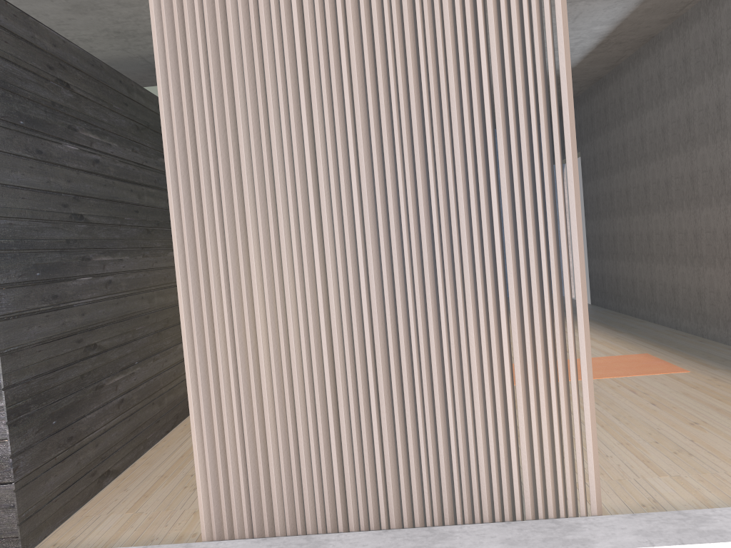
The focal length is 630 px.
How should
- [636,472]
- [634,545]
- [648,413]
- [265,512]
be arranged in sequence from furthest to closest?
[648,413] → [636,472] → [265,512] → [634,545]

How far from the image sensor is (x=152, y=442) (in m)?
3.62

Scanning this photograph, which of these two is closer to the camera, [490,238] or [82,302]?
[490,238]

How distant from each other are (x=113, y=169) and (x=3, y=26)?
0.99 metres

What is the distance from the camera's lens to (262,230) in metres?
1.73

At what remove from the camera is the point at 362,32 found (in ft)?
5.68

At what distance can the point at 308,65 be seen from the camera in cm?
171

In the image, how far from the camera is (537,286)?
5.61 feet

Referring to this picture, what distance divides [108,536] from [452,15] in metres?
2.25

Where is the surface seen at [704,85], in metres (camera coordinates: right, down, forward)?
(2.73, -1.52, 5.11)

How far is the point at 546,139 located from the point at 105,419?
8.09 feet

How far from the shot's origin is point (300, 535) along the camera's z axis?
1.76 m

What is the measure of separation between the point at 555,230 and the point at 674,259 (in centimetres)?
482

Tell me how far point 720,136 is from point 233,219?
455cm

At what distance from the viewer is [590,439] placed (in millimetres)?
1720

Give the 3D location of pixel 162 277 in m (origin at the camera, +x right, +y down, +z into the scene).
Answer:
(-1.28, 0.02, 3.99)

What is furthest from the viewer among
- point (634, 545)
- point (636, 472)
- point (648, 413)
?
point (648, 413)

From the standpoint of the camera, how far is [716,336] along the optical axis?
525 cm

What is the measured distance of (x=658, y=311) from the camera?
251 inches

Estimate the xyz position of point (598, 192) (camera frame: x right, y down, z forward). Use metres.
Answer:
(2.89, -1.01, 7.86)

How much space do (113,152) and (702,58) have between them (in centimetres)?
454

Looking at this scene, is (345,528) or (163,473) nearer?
(345,528)

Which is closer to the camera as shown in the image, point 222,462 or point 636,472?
point 222,462
